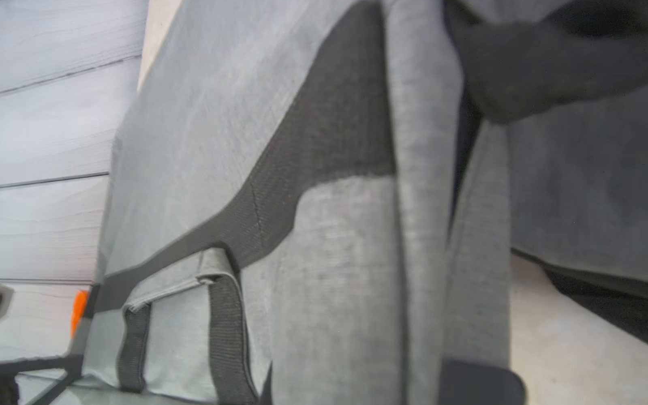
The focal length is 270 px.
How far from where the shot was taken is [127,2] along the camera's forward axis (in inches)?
18.78

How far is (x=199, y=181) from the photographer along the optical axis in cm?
15.0

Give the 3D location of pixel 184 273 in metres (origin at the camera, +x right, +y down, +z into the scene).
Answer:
(-0.077, 0.037, 0.143)

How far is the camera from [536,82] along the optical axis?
66 mm

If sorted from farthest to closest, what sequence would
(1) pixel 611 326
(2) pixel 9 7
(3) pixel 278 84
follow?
(2) pixel 9 7 > (1) pixel 611 326 > (3) pixel 278 84

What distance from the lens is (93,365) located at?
0.218m

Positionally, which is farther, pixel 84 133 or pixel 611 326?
pixel 84 133

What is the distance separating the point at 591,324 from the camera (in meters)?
0.130

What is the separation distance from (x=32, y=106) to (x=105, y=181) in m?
0.157

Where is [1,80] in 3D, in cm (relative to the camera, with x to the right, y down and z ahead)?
(-52.4, -18.5, 38.1)

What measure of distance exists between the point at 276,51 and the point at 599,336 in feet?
0.560

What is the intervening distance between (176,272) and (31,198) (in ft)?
1.662

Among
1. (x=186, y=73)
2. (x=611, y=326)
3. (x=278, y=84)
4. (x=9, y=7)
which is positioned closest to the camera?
(x=278, y=84)

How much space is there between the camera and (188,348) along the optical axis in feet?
0.483

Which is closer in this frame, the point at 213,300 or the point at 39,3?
the point at 213,300

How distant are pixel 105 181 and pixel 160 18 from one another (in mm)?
308

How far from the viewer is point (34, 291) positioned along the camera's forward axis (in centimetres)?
43.8

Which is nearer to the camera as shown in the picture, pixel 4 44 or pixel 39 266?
pixel 4 44

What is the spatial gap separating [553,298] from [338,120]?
0.138 m

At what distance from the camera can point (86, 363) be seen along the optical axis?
0.740 feet

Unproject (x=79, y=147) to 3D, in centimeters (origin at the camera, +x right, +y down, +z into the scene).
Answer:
(-45.8, -9.5, 45.7)

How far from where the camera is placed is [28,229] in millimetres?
422

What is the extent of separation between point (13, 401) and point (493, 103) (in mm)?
369
